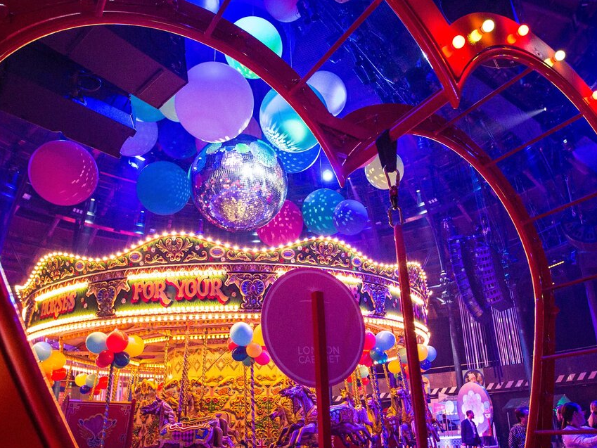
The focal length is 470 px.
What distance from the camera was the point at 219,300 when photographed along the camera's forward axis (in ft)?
28.4

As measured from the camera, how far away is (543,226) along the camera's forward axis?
43.5 ft

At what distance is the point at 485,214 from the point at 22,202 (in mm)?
14385

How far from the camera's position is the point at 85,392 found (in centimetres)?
1448

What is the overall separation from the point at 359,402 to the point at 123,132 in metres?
7.58

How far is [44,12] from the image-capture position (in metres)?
1.60

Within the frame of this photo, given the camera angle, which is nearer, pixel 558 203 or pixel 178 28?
pixel 178 28

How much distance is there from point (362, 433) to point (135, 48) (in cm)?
702

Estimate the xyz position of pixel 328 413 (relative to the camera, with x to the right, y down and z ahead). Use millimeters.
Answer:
(95, 606, 1443)

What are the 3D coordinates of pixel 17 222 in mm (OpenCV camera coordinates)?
(-9762, 21, 16673)

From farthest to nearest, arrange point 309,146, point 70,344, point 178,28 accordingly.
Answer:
point 70,344 > point 309,146 > point 178,28

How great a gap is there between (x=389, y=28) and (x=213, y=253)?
4926 millimetres

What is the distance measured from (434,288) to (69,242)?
1515 centimetres

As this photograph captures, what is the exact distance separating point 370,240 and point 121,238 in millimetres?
9994

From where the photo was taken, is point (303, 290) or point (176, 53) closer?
point (303, 290)

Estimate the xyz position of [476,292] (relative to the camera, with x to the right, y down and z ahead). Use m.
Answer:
(4.86, 1.91, 12.50)

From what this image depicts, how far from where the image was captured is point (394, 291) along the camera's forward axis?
1023cm

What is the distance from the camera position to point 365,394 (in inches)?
410

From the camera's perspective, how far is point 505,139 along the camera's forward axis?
36.0 feet

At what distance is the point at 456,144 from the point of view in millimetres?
2584

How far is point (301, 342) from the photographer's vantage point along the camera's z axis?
223 cm

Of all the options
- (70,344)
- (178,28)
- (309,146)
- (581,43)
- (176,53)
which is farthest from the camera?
(70,344)

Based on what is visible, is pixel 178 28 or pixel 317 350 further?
pixel 178 28
